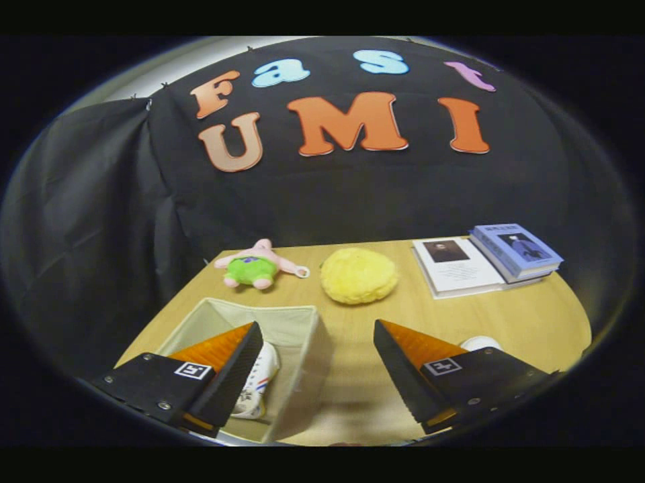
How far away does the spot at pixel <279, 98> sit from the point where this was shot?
about 41.2 centimeters
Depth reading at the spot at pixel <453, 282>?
about 31.5 centimeters
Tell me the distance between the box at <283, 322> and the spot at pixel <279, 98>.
about 56.0 centimeters
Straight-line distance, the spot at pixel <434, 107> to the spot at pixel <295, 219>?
about 57.4 centimeters
